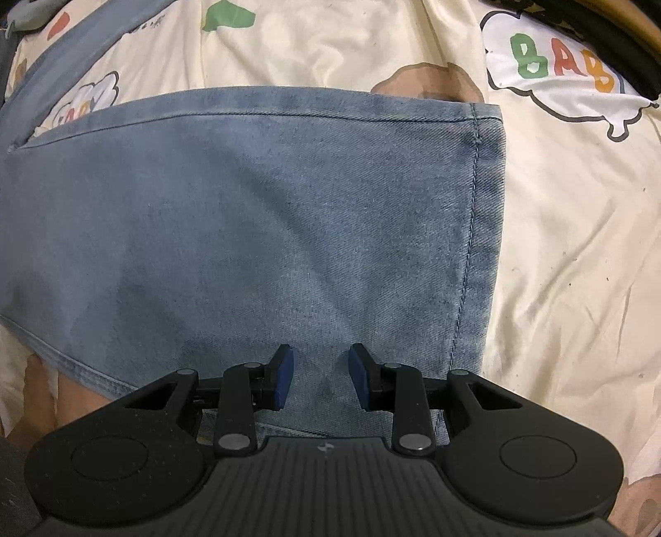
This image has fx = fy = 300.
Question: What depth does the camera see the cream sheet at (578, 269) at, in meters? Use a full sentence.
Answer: Looking through the camera, the cream sheet at (578, 269) is about 0.129 meters away.

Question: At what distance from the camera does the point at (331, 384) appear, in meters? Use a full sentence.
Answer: Measured from the camera, the point at (331, 384) is 0.152 meters away.

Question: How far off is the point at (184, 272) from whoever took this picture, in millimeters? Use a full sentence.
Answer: The estimated depth of the point at (184, 272) from the camera is 173 millimeters.

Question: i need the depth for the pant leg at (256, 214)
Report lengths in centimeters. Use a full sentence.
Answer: The pant leg at (256, 214) is at a depth of 16.5 centimeters.

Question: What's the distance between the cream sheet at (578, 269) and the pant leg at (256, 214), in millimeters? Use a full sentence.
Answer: The segment joining the cream sheet at (578, 269) and the pant leg at (256, 214) has a length of 187 millimeters.

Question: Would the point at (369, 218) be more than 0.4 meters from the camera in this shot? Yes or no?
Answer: no

